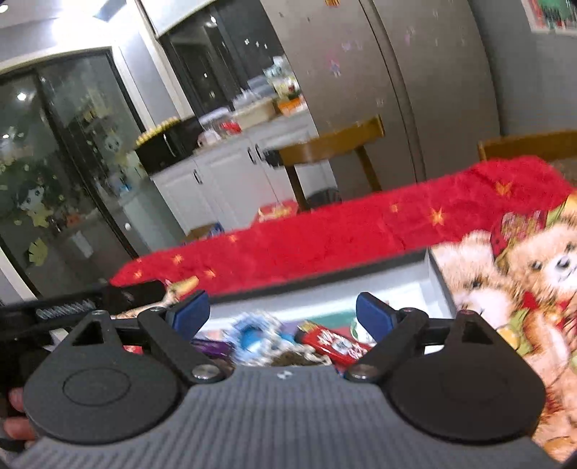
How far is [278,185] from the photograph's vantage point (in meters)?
1.737

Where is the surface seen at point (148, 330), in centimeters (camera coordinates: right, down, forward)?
(-4.4, 3.2, 7.3)

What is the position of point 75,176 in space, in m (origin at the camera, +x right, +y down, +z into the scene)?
(-1.408, -0.356, 1.374)

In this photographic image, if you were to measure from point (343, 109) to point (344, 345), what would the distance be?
107.9 centimetres

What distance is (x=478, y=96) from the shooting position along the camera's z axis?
2.839 feet

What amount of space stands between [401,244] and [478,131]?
1110mm

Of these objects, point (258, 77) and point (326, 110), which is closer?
point (326, 110)

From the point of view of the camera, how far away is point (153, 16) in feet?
4.933

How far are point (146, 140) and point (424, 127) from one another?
1789mm

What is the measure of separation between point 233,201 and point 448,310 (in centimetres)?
177.8

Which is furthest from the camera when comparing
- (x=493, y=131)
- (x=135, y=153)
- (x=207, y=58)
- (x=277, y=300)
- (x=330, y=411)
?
(x=135, y=153)

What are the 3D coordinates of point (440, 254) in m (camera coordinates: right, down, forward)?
(0.166, 0.027, 0.252)

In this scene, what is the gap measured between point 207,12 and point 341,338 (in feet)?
7.485

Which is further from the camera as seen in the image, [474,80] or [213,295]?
[474,80]

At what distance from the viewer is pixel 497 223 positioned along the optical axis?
24.0 cm

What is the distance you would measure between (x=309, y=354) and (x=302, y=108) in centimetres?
150.8

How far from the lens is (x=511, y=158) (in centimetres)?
36.8

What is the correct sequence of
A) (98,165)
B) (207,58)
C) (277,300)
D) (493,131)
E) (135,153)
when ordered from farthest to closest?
(135,153) → (207,58) → (98,165) → (493,131) → (277,300)

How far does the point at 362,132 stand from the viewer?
2.674 feet

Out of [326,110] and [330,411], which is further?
[326,110]

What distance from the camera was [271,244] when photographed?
0.412m

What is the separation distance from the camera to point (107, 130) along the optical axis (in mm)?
1664

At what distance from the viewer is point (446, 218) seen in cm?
28.7
